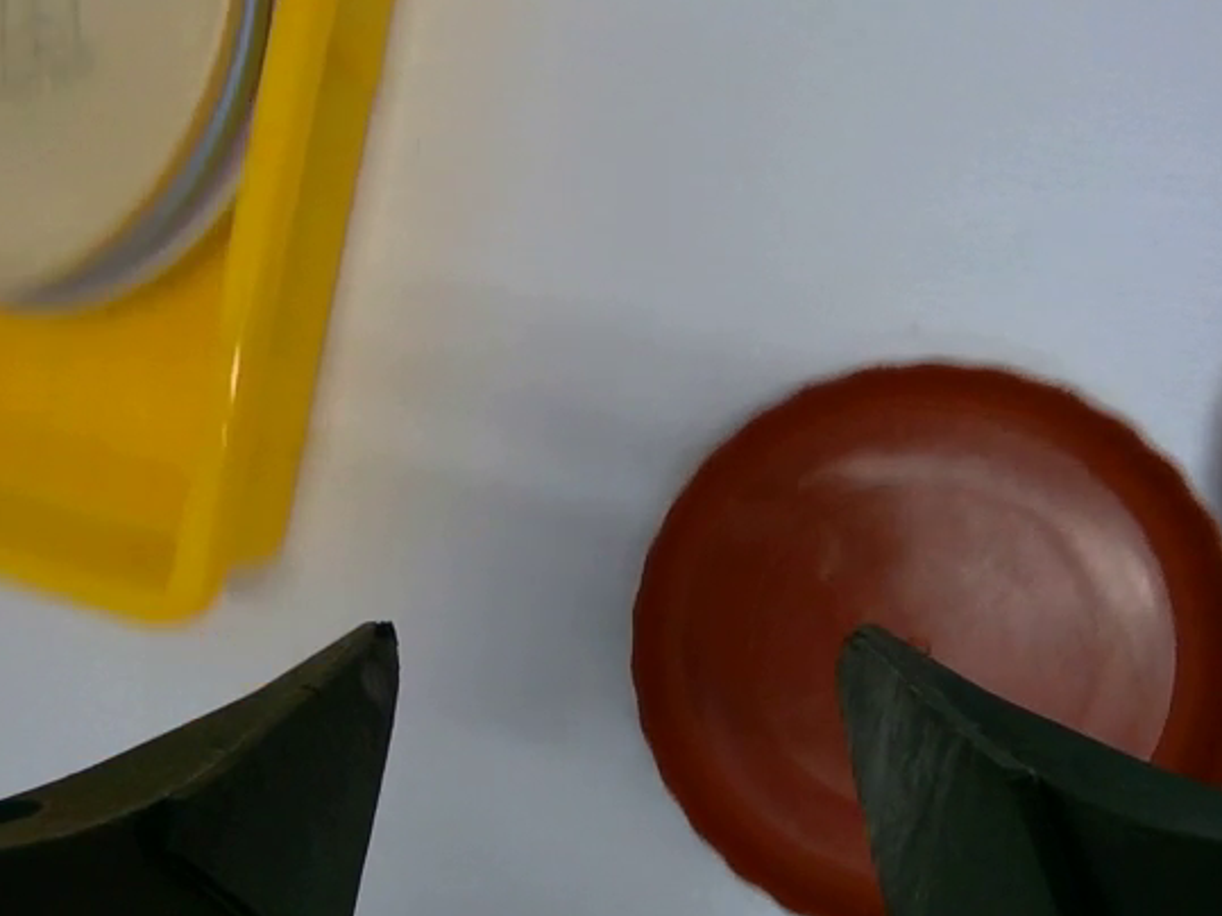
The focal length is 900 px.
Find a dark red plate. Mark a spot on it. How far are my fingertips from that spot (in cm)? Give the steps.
Where the fingertips would meet: pixel (616, 642), depth ≈ 14.9 cm
Dark red plate: pixel (957, 506), depth ≈ 27.0 cm
Forward = object depth − fingertip depth = 27.0 − 14.9 = 12.1 cm
Right of the fingertips ≈ 10.1 cm
Down from the fingertips ≈ -2.3 cm
Straight-line distance = √(forward² + right² + down²) = √(12.1² + 10.1² + (-2.3)²) = 15.9 cm
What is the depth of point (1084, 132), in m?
0.262
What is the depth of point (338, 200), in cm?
29.5
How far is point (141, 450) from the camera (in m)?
0.326
